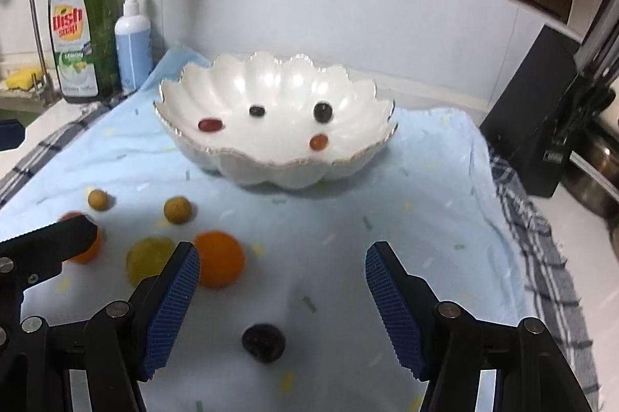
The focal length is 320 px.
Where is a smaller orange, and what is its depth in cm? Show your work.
Pixel: (219, 250)
Endpoints: (216, 230), (225, 287)
Size in pixels = √((225 - 216)² + (287 - 230)²) = 58 px
Actual size ≈ 4.4 cm
Depth = focal length × actual size / size in pixels = 320 × 4.4 / 58 = 24.3 cm
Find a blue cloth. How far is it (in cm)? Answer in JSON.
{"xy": [336, 406], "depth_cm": 15.9}
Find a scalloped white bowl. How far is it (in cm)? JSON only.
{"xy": [268, 148], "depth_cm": 38.0}
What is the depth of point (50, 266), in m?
0.091
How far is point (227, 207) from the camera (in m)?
0.301
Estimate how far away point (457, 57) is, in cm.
45.2
